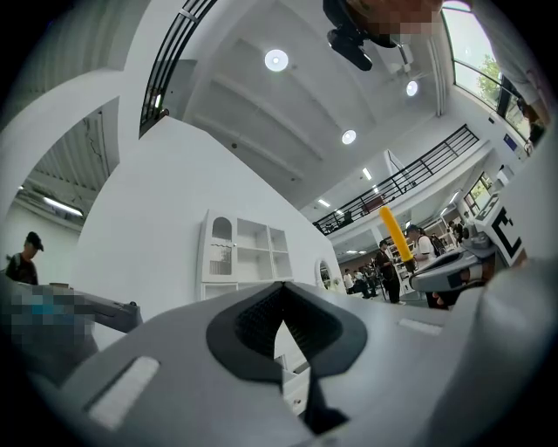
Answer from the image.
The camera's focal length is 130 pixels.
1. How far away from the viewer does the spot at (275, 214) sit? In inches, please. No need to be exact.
approximately 85 in
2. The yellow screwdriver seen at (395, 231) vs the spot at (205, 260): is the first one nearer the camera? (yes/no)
yes
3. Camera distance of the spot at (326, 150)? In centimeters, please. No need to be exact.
approximately 497 cm
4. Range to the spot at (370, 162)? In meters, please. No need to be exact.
approximately 5.20 m
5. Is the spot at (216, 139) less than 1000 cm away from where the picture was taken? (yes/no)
yes
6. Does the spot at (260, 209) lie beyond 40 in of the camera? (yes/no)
yes
